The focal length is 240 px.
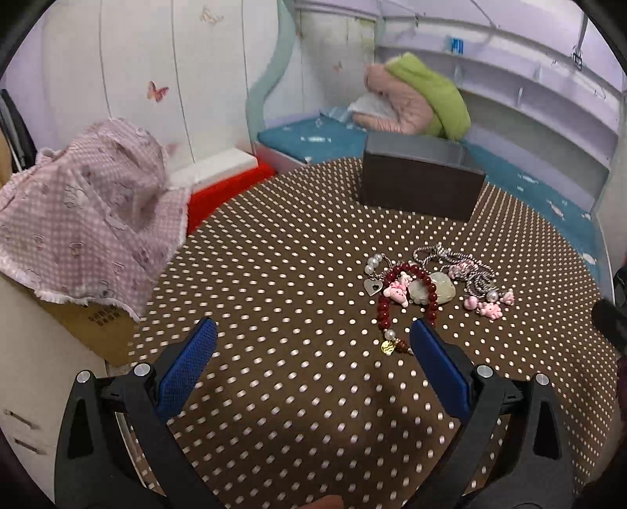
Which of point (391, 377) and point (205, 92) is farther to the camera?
point (205, 92)

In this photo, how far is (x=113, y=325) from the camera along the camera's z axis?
62.3 centimetres

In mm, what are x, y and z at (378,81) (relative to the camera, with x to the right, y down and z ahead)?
(380, -1000, 1112)

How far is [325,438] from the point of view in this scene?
111mm

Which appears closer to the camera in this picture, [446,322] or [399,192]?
[446,322]

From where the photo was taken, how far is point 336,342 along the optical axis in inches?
6.28

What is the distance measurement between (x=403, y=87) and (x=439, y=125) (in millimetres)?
288

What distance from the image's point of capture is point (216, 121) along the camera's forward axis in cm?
115.5

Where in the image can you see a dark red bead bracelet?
(407, 298)

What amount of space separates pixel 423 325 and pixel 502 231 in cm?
24.3

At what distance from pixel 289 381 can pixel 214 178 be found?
44.39 inches

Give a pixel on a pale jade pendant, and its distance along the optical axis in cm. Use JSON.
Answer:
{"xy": [441, 290], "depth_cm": 17.5}

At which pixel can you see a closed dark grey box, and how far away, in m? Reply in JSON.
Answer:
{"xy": [421, 184], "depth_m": 0.237}

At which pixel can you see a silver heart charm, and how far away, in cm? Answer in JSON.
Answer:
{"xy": [372, 286], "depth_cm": 19.3}

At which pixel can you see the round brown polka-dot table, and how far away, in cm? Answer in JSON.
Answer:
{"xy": [274, 274], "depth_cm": 20.6}

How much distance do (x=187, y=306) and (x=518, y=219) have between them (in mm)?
422

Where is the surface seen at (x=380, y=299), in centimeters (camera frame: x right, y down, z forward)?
(5.2, 3.7, 18.3)

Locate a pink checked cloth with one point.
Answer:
(86, 219)

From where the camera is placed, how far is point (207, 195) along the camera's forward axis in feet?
3.407

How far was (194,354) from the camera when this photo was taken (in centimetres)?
8.5

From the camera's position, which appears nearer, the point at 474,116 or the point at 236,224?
the point at 236,224

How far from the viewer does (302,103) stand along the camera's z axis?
1.407m

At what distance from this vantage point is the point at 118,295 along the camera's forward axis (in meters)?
0.544
